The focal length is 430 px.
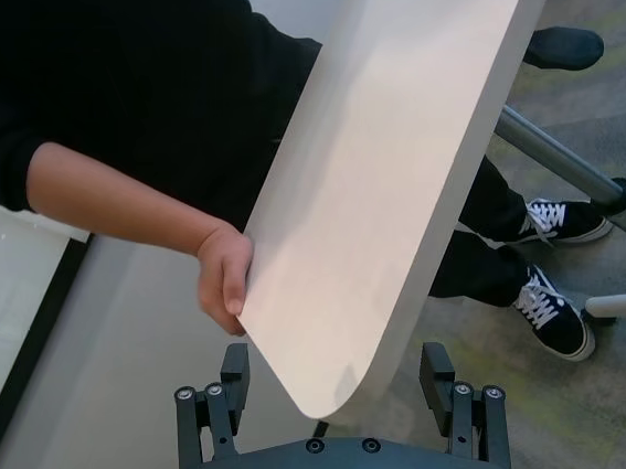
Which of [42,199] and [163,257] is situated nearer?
[42,199]

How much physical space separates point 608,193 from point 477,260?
43.1 cm

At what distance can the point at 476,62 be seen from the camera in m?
0.232

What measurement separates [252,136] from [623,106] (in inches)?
37.86

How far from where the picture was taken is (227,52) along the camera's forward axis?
574mm

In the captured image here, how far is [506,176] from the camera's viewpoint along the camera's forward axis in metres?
1.313

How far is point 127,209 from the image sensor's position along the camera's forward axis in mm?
468

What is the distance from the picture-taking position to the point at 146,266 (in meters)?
1.318

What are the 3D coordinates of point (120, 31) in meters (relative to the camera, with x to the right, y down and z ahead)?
(-0.221, -0.233, 0.498)

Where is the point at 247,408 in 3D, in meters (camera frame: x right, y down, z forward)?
(-0.227, 0.609, 1.489)

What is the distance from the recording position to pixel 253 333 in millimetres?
368

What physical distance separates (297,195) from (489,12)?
0.717 ft

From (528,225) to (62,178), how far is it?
0.990 metres

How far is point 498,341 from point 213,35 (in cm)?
96.5

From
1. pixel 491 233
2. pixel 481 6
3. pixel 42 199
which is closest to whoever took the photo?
pixel 481 6

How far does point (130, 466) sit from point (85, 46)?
1.335m

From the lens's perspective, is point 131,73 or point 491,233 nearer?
point 131,73

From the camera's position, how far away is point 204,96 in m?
0.575

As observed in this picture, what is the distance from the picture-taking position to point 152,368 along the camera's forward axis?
4.441 feet

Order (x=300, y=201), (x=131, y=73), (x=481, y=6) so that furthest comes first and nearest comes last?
(x=131, y=73)
(x=300, y=201)
(x=481, y=6)

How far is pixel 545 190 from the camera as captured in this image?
3.808 ft

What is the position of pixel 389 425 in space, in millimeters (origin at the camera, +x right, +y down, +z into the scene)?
(234, 588, 1316)

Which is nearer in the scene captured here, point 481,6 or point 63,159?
point 481,6
